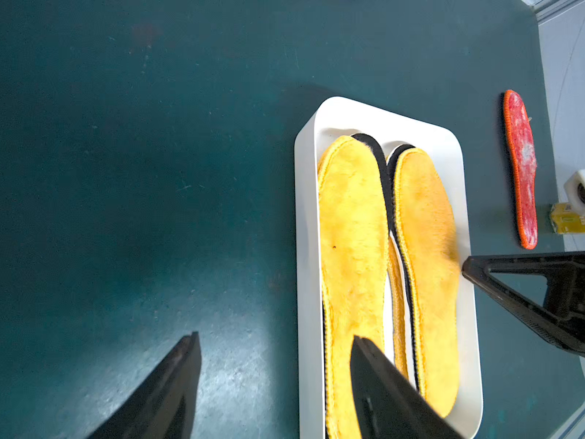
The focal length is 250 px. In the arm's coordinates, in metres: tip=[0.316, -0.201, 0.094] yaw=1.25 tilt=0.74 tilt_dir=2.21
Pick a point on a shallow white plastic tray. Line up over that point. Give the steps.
Shallow white plastic tray: pixel (343, 116)
Going straight down, the gripper lands at: (221, 306)
Error right in the image ≈ 0.091 m
Error up in the image ≈ 0.137 m
Image right, in the arm's axes = (cos(yaw), sin(yaw)) = (cos(1.25), sin(1.25)) = (0.315, 0.949)
Image up, in the arm's axes = (-sin(yaw), cos(yaw)) = (-0.949, 0.315)
Move = error right × image right + error up × image up = 0.091 × (0.315, 0.949) + 0.137 × (-0.949, 0.315) = (-0.101, 0.130) m
New position = tip + move = (0.316, -0.201) + (-0.101, 0.130) = (0.215, -0.071) m
Length of the move = √((-0.101)² + 0.130²) = 0.165 m
Lined up to begin with (within 0.02 m)? 0.165 ≥ 0.02, so no
